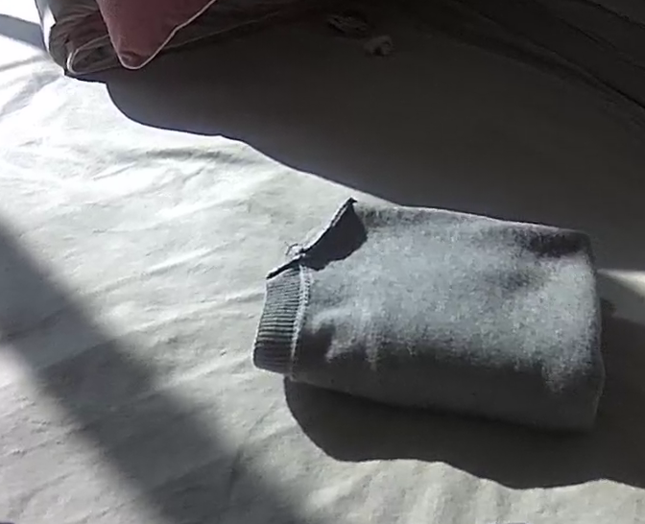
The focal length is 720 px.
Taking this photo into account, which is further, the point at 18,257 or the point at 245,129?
the point at 245,129

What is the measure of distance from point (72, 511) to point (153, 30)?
55.0 centimetres

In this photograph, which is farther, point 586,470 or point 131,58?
point 131,58

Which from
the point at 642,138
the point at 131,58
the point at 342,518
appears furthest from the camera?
the point at 131,58

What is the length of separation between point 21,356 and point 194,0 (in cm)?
44.2

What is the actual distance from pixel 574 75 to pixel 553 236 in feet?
1.189

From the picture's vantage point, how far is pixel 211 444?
41.1 centimetres

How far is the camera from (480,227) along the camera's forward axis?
47.1 centimetres

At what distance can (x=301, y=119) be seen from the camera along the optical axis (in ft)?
2.366

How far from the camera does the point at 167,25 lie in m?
0.748

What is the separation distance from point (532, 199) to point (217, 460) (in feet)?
1.145

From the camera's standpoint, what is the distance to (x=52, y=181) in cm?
66.1

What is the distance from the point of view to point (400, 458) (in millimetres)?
400

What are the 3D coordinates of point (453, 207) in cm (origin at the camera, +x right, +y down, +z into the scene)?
(10.8, -4.6, 58.7)

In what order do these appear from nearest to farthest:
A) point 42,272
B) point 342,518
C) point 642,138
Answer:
point 342,518
point 42,272
point 642,138

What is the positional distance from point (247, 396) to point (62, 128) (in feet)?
1.523

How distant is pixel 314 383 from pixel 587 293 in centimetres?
17.8

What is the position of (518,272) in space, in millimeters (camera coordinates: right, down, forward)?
(124, 4, 443)

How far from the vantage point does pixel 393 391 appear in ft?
1.331

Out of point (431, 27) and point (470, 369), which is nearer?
point (470, 369)

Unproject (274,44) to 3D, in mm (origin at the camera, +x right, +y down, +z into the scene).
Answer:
(-56, -277, 882)

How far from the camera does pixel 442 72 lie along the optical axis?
0.780 m

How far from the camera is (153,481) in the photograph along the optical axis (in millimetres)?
391
